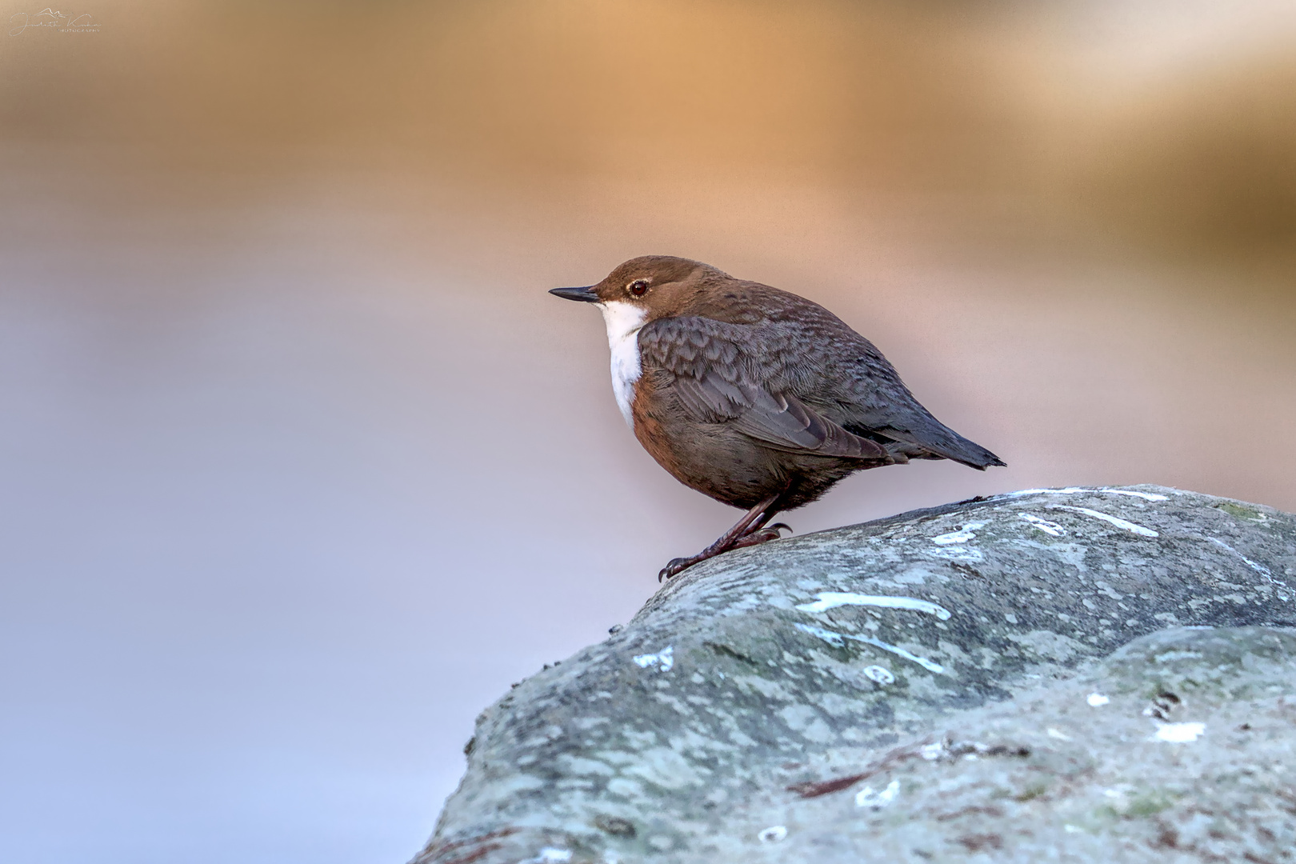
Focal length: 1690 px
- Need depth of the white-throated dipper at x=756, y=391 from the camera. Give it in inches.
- The white-throated dipper at x=756, y=391 sits about 21.5 in away.
